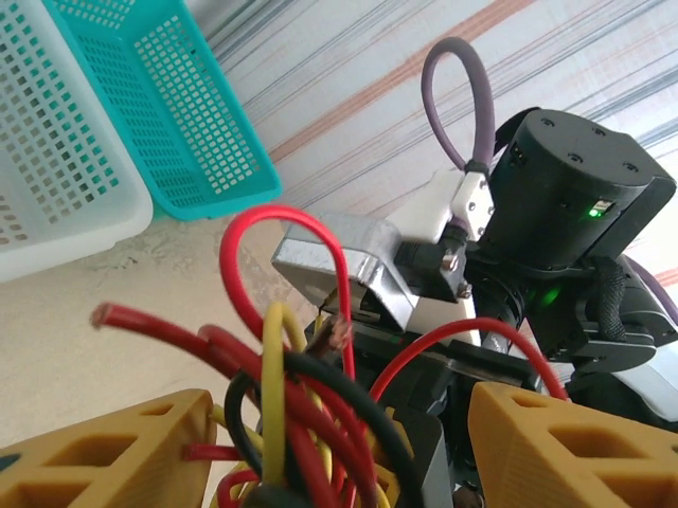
- from the fingertips, is the white basket seen at [74, 195] under 32 inches away
A. No B. Yes
- B
